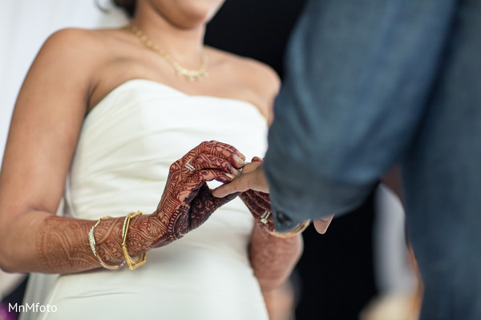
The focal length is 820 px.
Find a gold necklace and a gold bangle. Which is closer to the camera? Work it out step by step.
Gold necklace: pixel (171, 59), depth ≈ 131.0 cm
Gold bangle: pixel (126, 254), depth ≈ 98.2 cm
Depths: 98.2 < 131.0
Closer: gold bangle
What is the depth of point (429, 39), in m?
0.645
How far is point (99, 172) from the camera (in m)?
1.147
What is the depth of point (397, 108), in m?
0.649
